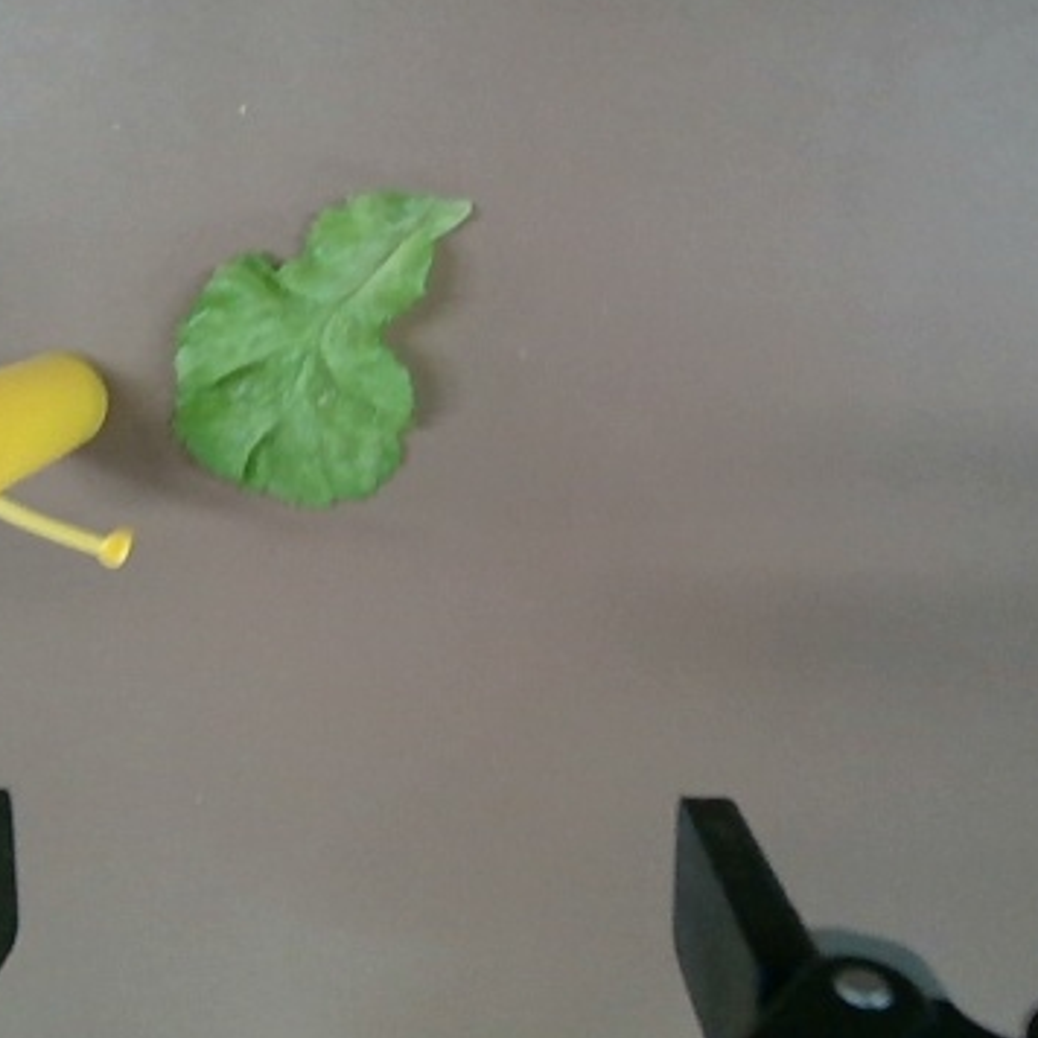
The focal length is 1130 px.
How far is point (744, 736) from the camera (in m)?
0.557
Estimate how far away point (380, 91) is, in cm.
50.9
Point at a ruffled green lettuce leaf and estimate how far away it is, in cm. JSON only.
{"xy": [304, 348], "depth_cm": 52.2}
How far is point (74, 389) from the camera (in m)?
0.503
